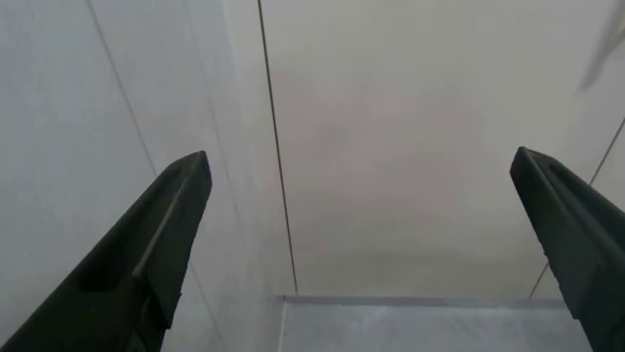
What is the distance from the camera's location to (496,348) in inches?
26.12

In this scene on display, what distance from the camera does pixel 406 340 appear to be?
0.676 m

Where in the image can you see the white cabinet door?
(436, 127)

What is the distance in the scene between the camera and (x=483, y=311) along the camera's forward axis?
0.702 m

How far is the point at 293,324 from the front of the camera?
0.698 meters

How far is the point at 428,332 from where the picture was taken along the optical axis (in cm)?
68.6

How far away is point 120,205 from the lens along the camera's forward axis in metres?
0.210

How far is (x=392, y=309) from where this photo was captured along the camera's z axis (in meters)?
0.710
